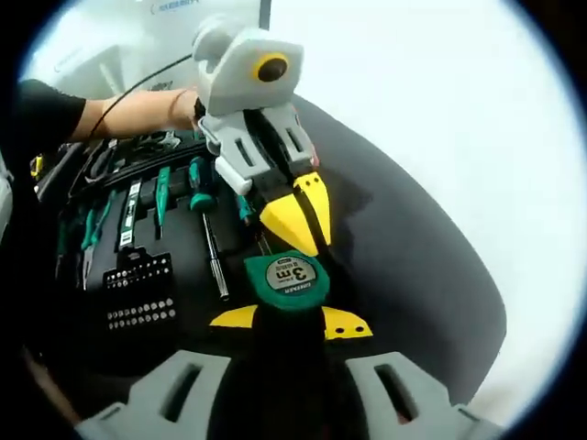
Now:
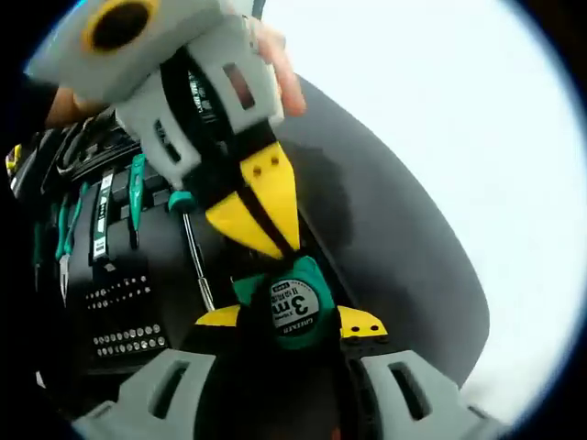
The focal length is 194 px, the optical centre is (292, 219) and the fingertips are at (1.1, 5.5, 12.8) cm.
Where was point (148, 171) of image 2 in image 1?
[172, 181]
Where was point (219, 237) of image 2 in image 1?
[232, 230]
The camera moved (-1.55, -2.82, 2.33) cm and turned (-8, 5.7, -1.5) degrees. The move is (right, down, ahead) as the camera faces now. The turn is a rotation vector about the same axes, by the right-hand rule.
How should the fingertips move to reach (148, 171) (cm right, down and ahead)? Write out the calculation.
Match in image 1: (172, 181)
Lens distortion: too large to triangulate
Depth by eye ~ 15.4 cm
Right of the camera ~ -14.8 cm
Down from the camera ~ -4.9 cm
Offset = (right, down, depth) - fingertips = (-14.8, -4.9, 15.4) - (1.1, 5.5, 12.8) = (-15.9, -10.4, 2.6) cm
Between the fingers? no
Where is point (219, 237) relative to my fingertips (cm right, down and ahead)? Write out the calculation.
Match in image 1: (232, 230)
Lens distortion: small
Corrected for the turn = (232, 230) rotated by (8, -5.7, 1.5) degrees = (210, 201)
Disparity in y = 201 - 237 = -36 px
Pixels from centre = 201 - 219 = -18 px
Depth = (focal length * move down - pixels from centre * move ahead) / disparity = (194 * (-2.82) - (-18) * 2.33) / (-36) = (-547.08 - (-41.94)) / (-36) = -505.14 / (-36) = 14.0 cm
Right of the camera ~ -5.6 cm
Down from the camera ~ 1.4 cm
Offset = (right, down, depth) - fingertips = (-5.6, 1.4, 14.0) - (1.1, 5.5, 12.8) = (-6.7, -4.1, 1.2) cm
Between the fingers? no
